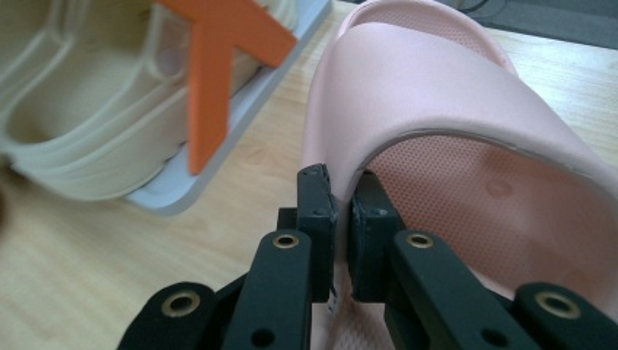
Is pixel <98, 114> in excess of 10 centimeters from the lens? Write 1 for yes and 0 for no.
1
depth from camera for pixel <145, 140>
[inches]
Its depth is about 7.6 inches.
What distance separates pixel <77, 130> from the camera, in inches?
About 6.7 inches.
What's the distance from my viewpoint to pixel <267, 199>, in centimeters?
About 20.6 centimeters from the camera.
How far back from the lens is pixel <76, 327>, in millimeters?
The camera is 179 millimeters from pixel <76, 327>.
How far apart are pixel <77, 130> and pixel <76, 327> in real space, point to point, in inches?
4.4 inches
